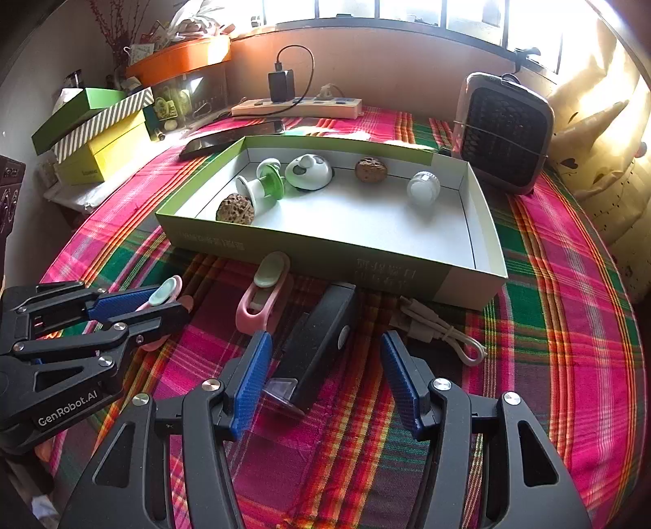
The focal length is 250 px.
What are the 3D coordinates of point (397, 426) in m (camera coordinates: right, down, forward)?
(0.036, 0.075, 0.102)

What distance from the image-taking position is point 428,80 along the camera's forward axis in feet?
1.23

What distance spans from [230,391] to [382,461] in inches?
3.12

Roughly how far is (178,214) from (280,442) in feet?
0.60

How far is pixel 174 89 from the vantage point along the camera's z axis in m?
0.38

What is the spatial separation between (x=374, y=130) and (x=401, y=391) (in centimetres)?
36.4

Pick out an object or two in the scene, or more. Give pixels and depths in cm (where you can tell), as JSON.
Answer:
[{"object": "green box", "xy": [326, 252], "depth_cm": 13.7}, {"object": "plaid-covered desk", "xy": [549, 326]}]

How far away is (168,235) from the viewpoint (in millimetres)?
170

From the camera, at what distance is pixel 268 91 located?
505mm

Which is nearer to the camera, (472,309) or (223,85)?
(472,309)

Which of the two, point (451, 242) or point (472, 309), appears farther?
point (451, 242)

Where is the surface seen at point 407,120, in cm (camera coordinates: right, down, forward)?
(15.6, -28.2, 38.4)

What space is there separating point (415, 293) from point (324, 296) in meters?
0.06

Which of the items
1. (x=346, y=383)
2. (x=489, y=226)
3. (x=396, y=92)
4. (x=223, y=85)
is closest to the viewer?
(x=346, y=383)

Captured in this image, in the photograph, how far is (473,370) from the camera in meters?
0.12

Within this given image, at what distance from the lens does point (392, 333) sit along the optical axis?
4.36 inches

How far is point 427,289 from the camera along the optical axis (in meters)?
0.14

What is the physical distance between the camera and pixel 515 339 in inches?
4.88
